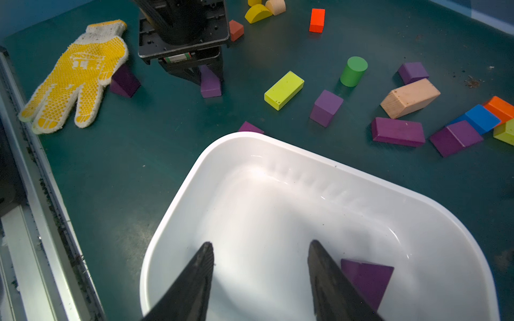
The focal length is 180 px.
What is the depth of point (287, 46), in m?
0.34
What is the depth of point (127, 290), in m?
0.19
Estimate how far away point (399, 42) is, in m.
0.35
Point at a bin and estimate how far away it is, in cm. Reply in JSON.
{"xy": [250, 138], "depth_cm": 18.7}
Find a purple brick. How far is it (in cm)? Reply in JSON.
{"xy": [123, 82], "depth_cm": 28.0}
